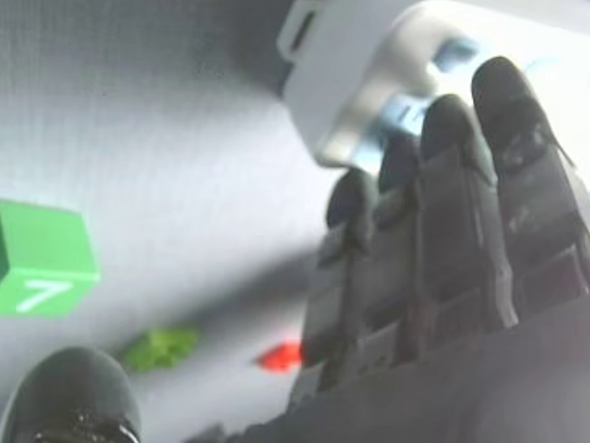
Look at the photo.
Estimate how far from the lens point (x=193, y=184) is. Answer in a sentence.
The picture puts point (x=193, y=184) at a depth of 21.3 centimeters.
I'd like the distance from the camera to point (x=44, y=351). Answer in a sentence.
From where the picture was taken, point (x=44, y=351) is about 28.0 centimeters away.
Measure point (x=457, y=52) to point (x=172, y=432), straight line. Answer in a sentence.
In the real scene, point (x=457, y=52) and point (x=172, y=432) are separated by 43.7 centimeters, point to point.
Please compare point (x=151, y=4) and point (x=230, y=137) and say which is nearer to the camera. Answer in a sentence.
Point (x=151, y=4) and point (x=230, y=137) differ in depth, and the closer of them is point (x=151, y=4).
